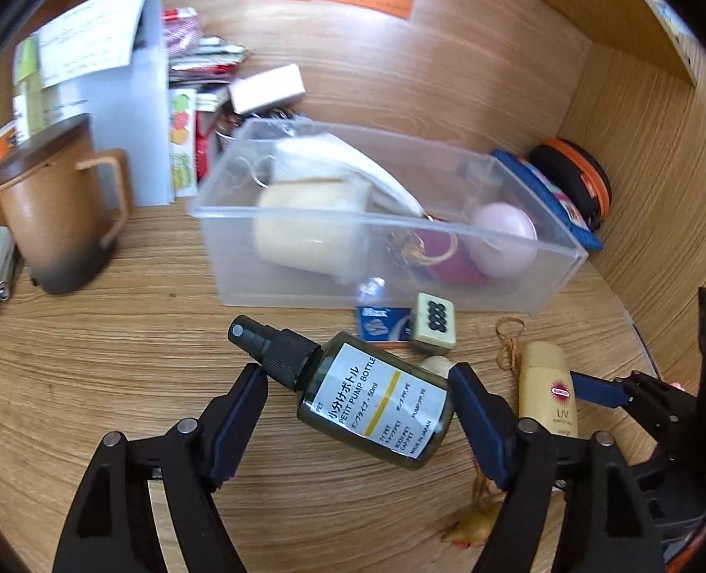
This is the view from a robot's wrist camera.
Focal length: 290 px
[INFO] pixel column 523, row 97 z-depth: 32.2 centimeters
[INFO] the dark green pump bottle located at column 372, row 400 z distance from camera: 9.1 centimeters
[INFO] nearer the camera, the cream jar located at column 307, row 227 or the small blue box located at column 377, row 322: The cream jar
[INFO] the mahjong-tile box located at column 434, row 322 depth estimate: 16.5 centimeters
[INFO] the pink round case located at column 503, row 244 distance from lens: 15.2 centimeters
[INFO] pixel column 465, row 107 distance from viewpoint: 33.8 centimeters
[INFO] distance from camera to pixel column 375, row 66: 28.5 centimeters
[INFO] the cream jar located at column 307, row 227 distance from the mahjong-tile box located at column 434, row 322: 9.0 centimeters
